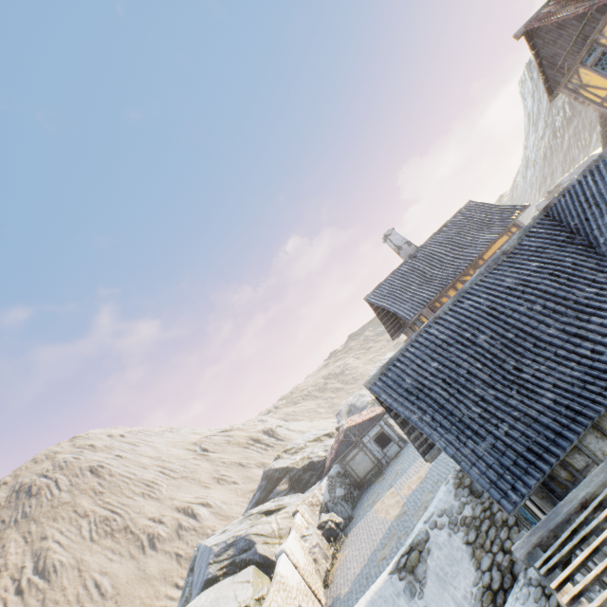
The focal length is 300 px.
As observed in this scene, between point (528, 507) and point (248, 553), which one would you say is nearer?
point (528, 507)

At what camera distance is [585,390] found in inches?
224

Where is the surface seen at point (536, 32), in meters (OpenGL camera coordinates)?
(11.09, 12.89, -14.45)

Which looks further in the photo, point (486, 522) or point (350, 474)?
point (350, 474)

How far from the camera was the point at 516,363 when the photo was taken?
22.3 ft

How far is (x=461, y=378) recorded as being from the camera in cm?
714

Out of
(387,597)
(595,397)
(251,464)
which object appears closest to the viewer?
(595,397)

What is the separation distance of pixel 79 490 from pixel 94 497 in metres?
5.35

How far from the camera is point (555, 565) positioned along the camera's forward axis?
4.19m

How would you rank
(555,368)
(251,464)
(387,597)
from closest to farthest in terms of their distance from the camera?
(555,368)
(387,597)
(251,464)

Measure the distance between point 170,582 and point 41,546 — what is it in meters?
26.8

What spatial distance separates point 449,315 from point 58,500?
79724 mm

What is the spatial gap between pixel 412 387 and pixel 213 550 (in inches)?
928

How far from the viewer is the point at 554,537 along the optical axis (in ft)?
15.3

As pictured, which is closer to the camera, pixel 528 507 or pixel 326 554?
pixel 528 507

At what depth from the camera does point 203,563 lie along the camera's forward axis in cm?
2273

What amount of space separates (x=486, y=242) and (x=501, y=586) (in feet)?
50.8

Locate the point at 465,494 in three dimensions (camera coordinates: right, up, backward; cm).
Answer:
(440, -519, -825)

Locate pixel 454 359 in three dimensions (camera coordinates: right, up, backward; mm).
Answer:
(3744, -1397, -7512)

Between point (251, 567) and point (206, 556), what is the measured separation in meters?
6.04

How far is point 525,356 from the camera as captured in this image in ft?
22.2

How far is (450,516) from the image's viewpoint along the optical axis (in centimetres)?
799

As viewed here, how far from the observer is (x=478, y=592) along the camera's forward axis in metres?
7.31
